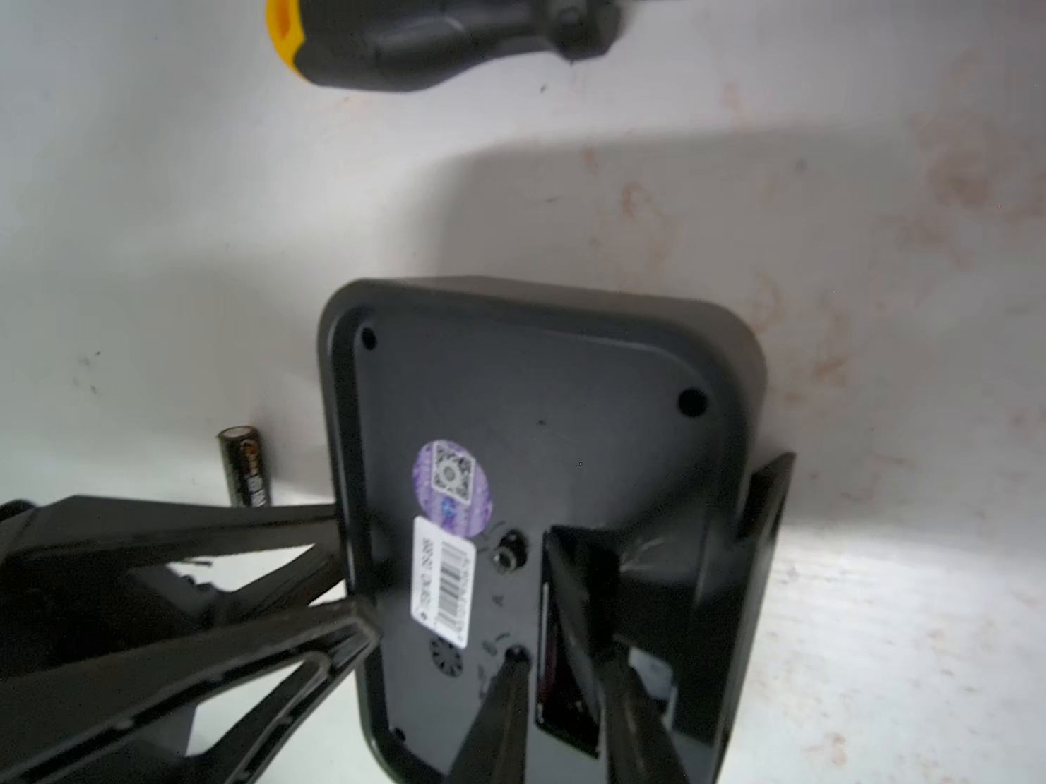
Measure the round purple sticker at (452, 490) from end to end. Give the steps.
True span ≈ 2.2 cm
Edge pixels: (435, 440), (469, 537)
Span in pixels = √((469 − 435)² + (537 − 440)²) = 103 px
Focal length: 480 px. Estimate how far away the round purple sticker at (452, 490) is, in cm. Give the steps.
Distance = focal length × true span / span in pixels = 480 × 2.2 / 103 = 10.3 cm
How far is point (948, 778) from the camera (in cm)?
11.4
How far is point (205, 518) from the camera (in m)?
0.128
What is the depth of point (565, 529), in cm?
9.6
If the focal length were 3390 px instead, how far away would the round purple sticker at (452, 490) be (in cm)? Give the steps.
Distance = focal length × true span / span in pixels = 3390 × 2.2 / 103 = 72.4 cm
